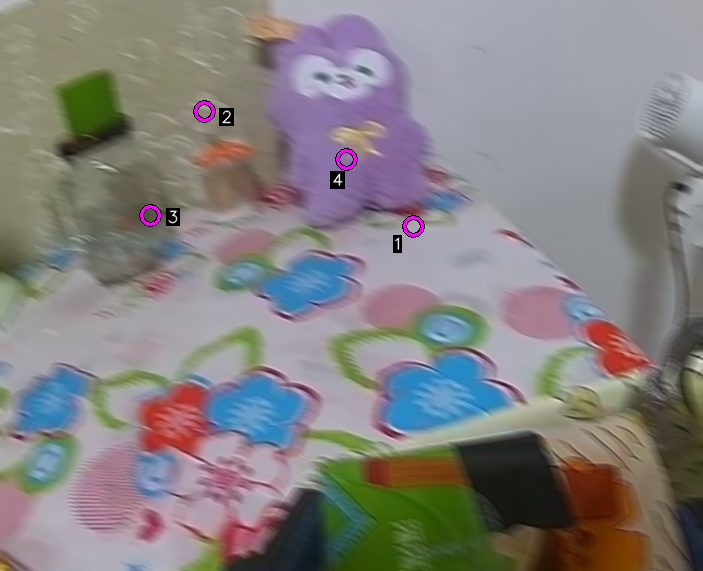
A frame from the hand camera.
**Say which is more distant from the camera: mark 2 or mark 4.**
Mark 2.

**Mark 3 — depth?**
About 51.5 centimetres.

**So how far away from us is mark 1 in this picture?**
About 51.1 centimetres.

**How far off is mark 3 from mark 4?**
About 18.7 centimetres.

